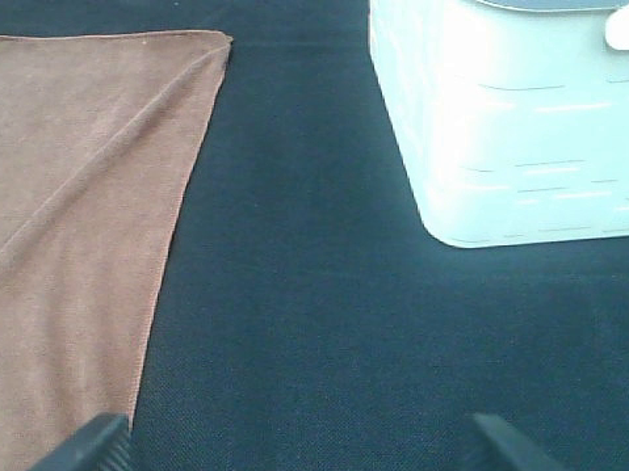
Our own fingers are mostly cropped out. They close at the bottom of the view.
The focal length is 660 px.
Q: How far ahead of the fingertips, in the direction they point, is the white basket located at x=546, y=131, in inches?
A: 10.9 in ahead.
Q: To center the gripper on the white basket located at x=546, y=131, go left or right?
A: The white basket located at x=546, y=131? right.
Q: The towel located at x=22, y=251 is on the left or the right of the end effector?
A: From what I can see, left.
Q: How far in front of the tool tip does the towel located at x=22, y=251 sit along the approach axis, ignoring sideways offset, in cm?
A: 37.2 cm.
